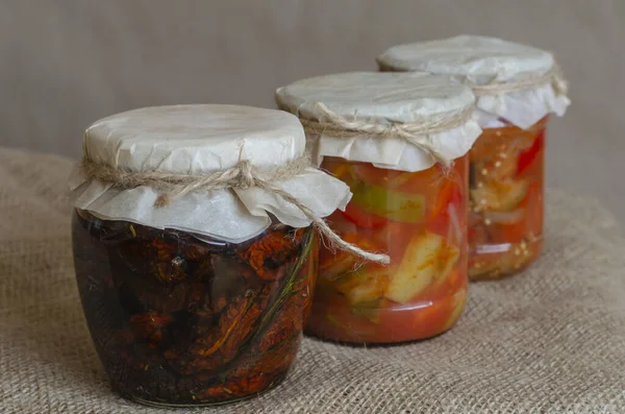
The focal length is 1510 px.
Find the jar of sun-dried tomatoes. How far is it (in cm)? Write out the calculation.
Pixel: (197, 249)
Edge pixels: (186, 404), (207, 105)
Size in pixels = sqrt((207 - 186)^2 + (404 - 105)^2) = 300 px
Actual size: about 11.5 cm
Distance = focal length * actual size / size in pixels = 1510 * 11.5 / 300 = 57.9 cm
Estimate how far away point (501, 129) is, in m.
0.745
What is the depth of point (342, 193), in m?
0.601
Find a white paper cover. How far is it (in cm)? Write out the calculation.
Pixel: (203, 155)
Edge pixels: (76, 170), (347, 187)
Size in pixels = sqrt((347 - 76)^2 + (187 - 170)^2) = 272 px
Actual size: about 10.3 cm
Distance = focal length * actual size / size in pixels = 1510 * 10.3 / 272 = 57.2 cm
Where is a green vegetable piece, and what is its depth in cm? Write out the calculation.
Pixel: (390, 203)
Edge pixels: (353, 192), (423, 212)
Size in pixels = sqrt((423 - 353)^2 + (212 - 192)^2) = 73 px
Actual size: about 3.1 cm
Distance = focal length * actual size / size in pixels = 1510 * 3.1 / 73 = 64.1 cm
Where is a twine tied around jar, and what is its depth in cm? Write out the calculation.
Pixel: (225, 181)
Edge pixels: (81, 161), (390, 259)
Size in pixels = sqrt((390 - 81)^2 + (259 - 161)^2) = 324 px
Actual size: about 12.1 cm
Distance = focal length * actual size / size in pixels = 1510 * 12.1 / 324 = 56.4 cm
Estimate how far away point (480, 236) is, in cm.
76.9
